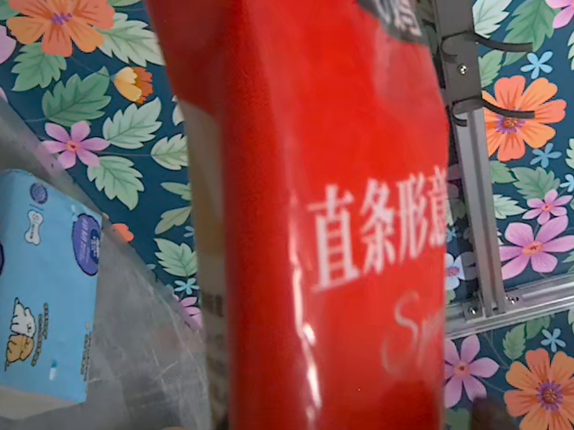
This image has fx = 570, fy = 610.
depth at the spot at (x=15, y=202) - 42.8 cm.
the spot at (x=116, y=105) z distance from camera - 56.1 cm.
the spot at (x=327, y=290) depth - 7.3 cm.
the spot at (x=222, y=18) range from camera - 6.7 cm.
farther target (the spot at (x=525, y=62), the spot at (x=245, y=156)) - The spot at (x=525, y=62).
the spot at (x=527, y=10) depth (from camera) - 48.0 cm.
